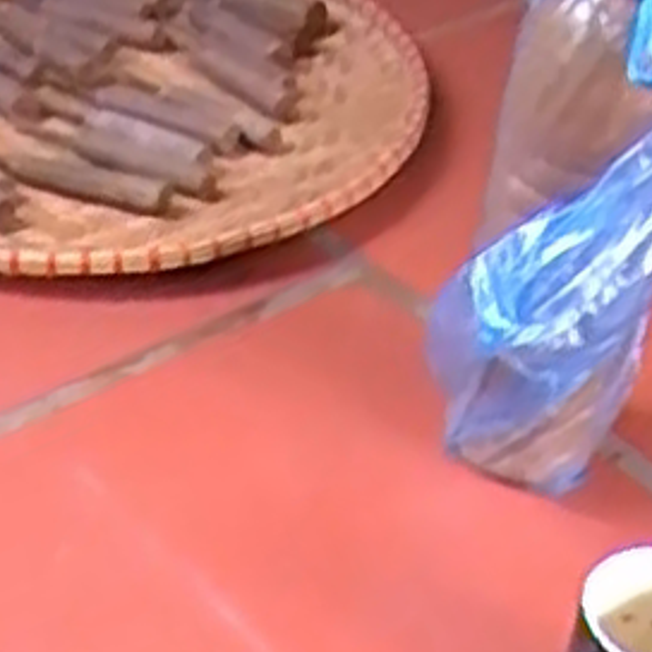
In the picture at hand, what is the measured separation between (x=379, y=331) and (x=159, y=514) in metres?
0.234

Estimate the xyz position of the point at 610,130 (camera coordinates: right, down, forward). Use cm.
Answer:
(13.6, -9.4, 78.5)

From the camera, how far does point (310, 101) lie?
1.274 metres

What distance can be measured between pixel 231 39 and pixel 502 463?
1.851 ft

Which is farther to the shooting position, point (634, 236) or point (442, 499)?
point (442, 499)

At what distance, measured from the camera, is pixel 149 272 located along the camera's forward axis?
1041mm

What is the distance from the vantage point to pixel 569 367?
874 millimetres

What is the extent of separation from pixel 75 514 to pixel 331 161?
16.67 inches

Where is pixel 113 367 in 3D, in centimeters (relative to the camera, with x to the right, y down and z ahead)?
(-13.5, 2.7, 99.8)

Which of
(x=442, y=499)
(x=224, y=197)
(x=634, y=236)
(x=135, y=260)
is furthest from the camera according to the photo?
(x=224, y=197)

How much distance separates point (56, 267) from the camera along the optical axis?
1024 mm

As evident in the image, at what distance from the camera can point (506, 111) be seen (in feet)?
2.673

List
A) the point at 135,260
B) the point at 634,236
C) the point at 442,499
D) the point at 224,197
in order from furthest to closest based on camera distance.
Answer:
the point at 224,197 > the point at 135,260 > the point at 442,499 > the point at 634,236

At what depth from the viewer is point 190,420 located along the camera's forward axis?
0.970m

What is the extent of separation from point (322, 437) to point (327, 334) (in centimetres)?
11.2

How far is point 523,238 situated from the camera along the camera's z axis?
2.648 ft

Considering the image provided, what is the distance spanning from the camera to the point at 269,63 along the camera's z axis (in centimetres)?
131.2

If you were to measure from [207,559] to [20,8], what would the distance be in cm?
74.2

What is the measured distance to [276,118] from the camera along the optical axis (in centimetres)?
123.2

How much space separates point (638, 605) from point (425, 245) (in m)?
0.430

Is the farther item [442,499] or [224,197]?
[224,197]

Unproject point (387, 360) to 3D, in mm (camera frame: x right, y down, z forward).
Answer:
(39, 23, 1028)
